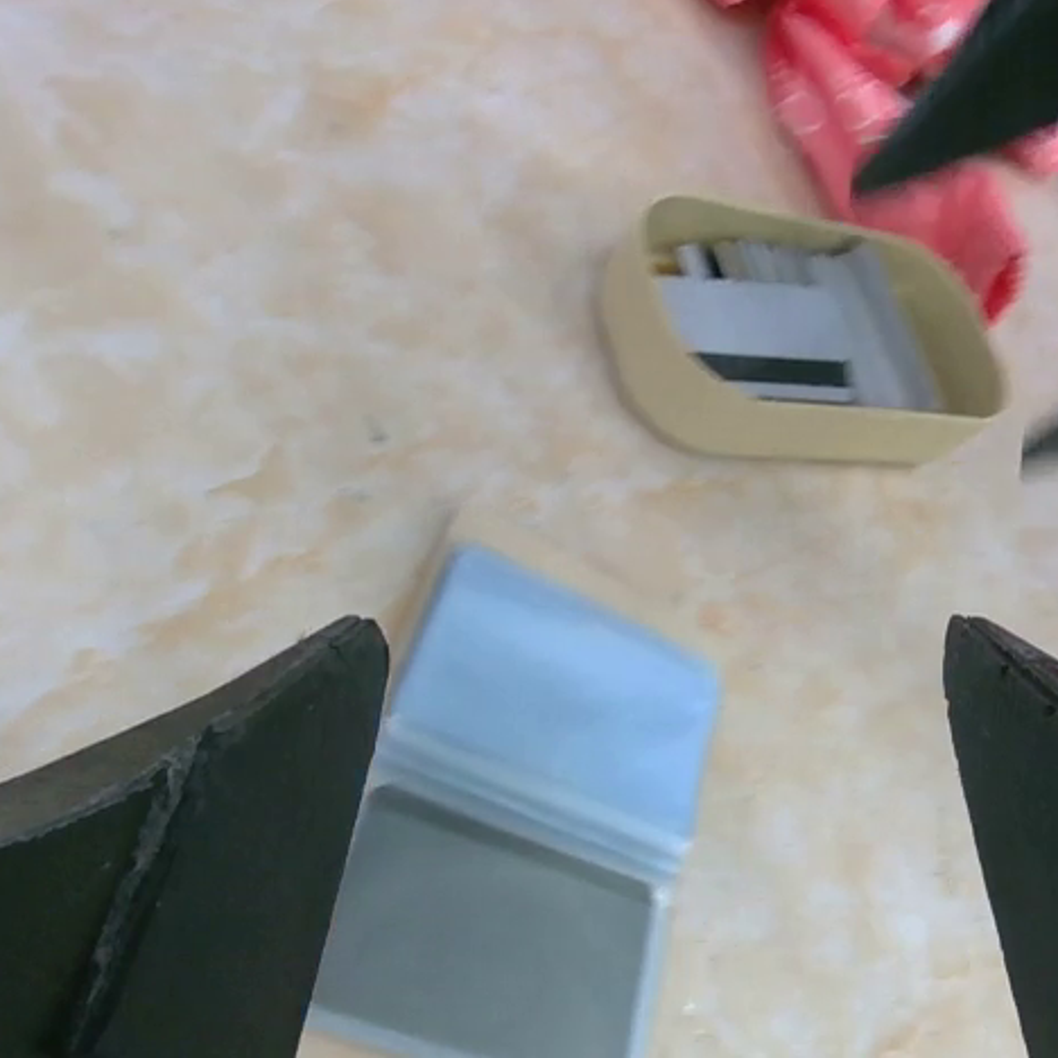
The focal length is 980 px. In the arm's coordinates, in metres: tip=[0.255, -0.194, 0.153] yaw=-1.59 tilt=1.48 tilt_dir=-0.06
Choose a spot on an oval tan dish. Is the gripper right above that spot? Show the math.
Oval tan dish: at (720, 423)
Where the gripper would land: (416, 858)
Offset right in the image ≈ 0.083 m
Offset up in the image ≈ 0.162 m
Image right, in the arm's axes = (cos(yaw), sin(yaw)) = (cos(-1.59), sin(-1.59)) = (-0.019, -1.000)
Image up, in the arm's axes = (-sin(yaw), cos(yaw)) = (1.000, -0.019)
Move = offset right * image right + offset up * image up = 0.083 * (-0.019, -1.000) + 0.162 * (1.000, -0.019) = (0.160, -0.086) m
Target = tip + move = (0.255, -0.194) + (0.160, -0.086) = (0.415, -0.280) m
Length of the move = sqrt(0.160^2 + (-0.086)^2) = 0.182 m
Lined up (within 0.02 m)? 0.182 >= 0.02, so no
